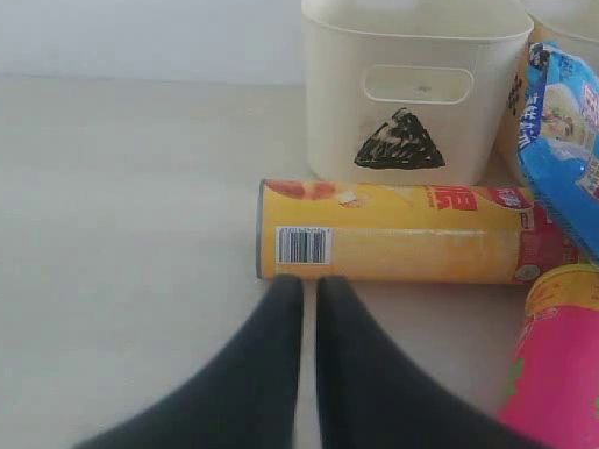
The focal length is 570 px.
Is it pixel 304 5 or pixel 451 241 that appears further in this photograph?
pixel 304 5

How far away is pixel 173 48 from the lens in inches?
25.22

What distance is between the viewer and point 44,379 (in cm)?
32.8

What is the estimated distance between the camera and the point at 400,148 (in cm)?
44.9

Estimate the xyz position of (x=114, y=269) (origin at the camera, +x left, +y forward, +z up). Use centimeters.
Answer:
(12.6, 40.0, -3.0)

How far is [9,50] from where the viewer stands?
644 millimetres

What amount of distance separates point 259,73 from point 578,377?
50.3cm

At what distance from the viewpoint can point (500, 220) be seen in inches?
13.22

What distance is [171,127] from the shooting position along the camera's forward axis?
57.2 centimetres

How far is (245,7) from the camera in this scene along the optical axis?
0.61 meters

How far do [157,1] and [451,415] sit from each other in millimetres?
627

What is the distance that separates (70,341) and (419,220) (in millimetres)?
218

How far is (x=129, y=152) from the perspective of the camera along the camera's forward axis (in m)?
0.53

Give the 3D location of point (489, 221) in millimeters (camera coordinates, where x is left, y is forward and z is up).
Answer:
(-112, 336, 2)

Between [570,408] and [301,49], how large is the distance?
49.7 cm

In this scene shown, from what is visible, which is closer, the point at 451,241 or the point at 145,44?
the point at 451,241

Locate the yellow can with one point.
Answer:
[403, 236]

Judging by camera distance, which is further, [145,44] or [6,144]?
[145,44]
